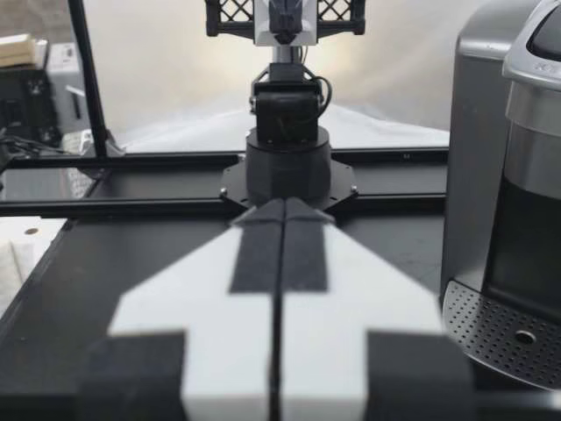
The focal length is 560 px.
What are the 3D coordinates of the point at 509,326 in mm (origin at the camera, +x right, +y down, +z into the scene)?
(222, 104, 535)

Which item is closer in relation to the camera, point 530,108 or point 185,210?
point 530,108

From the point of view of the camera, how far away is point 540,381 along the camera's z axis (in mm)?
474

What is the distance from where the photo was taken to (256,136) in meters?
0.779

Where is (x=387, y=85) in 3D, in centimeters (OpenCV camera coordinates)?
(20.9, -25.4, 106.4)

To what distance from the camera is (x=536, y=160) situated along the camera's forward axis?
41.0 centimetres

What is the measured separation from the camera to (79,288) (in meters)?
0.656

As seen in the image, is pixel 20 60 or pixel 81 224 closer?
pixel 81 224

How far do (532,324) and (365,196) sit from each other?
0.317 m

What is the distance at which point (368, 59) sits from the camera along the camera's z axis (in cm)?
105.1

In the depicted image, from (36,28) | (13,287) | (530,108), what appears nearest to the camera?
(530,108)

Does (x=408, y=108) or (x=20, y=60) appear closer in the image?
(x=408, y=108)

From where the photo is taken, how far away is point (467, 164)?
0.533m

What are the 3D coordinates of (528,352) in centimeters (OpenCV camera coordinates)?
(22.6, 12.1, 50.4)

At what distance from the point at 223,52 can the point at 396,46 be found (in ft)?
1.036

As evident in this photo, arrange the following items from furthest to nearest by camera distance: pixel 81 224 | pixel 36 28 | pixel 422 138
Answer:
pixel 36 28 → pixel 422 138 → pixel 81 224

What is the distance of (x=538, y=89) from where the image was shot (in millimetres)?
379

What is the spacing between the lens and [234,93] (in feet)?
3.375

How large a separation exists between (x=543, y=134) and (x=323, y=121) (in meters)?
0.729

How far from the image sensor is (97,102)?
93.9 cm

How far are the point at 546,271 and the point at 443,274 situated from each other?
0.115 m

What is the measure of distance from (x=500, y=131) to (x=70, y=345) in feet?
1.528

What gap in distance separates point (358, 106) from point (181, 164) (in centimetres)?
38.5
